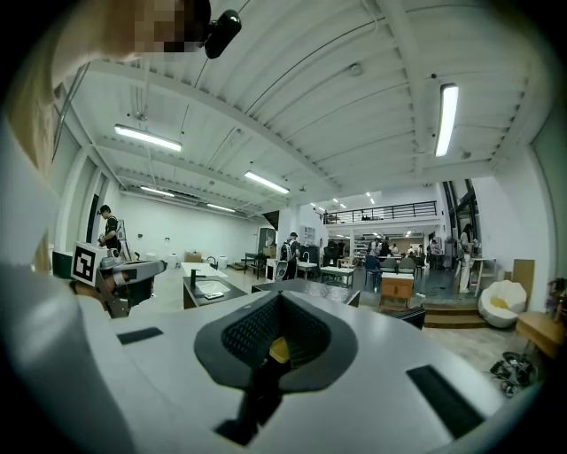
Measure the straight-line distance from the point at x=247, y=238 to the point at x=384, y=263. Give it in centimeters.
About 513.1 cm.

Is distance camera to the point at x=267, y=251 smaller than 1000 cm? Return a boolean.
True

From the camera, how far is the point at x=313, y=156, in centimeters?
About 230.1 cm.

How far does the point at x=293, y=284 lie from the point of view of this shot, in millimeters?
About 650 mm.

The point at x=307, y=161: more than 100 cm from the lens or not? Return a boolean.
True

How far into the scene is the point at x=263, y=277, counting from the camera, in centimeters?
About 440.4 cm.

